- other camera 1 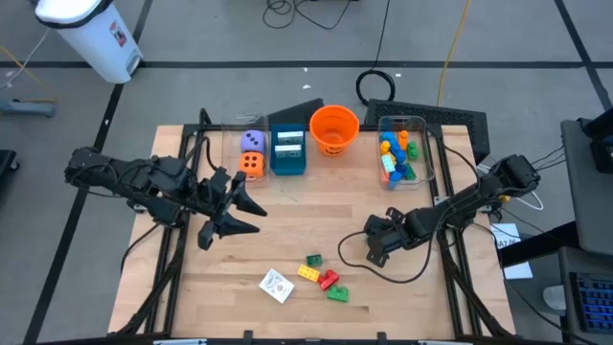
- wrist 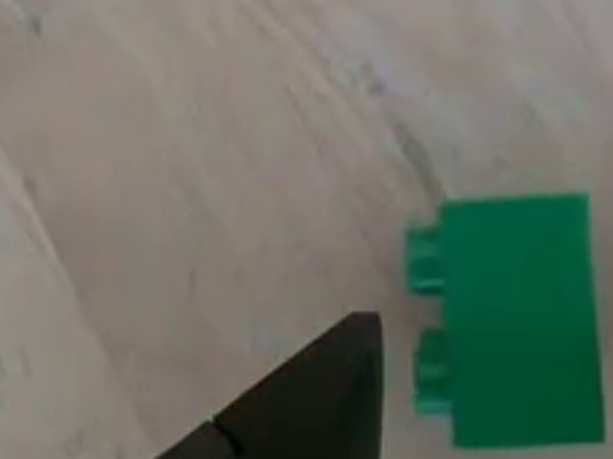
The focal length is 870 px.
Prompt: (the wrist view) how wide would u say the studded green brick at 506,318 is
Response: 23 mm.

